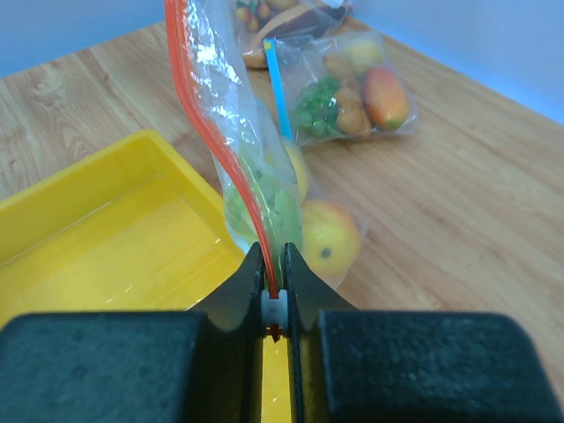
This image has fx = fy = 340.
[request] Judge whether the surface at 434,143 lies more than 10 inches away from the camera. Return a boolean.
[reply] true
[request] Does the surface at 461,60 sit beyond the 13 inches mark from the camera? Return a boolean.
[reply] true
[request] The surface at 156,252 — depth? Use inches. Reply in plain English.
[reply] The depth is 14.0 inches.
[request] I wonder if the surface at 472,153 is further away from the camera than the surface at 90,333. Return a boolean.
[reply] true
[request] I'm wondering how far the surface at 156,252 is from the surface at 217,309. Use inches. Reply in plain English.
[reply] 11.7 inches
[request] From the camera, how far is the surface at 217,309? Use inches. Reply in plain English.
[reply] 3.2 inches, roughly.
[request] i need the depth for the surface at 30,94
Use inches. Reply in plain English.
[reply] Somewhere near 20.7 inches.
